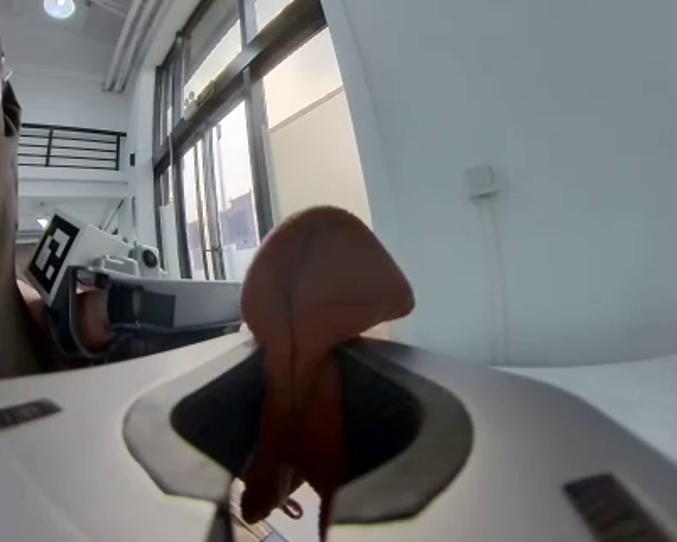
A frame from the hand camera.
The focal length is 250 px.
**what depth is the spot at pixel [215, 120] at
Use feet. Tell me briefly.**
The camera sees the spot at pixel [215, 120] at a depth of 6.2 ft.

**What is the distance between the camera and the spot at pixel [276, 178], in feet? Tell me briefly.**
The range from the camera to the spot at pixel [276, 178] is 5.2 ft.

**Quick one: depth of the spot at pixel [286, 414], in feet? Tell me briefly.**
The depth of the spot at pixel [286, 414] is 0.3 ft.

